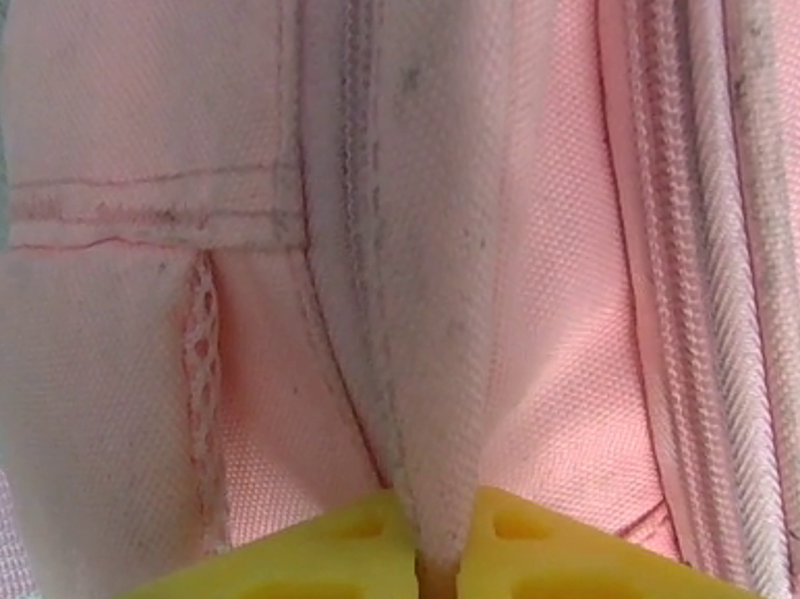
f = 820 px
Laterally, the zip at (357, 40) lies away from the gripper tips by 8 millimeters left.
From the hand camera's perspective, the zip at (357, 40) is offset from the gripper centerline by 54 millimeters up.
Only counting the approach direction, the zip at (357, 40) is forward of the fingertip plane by 11 millimeters.
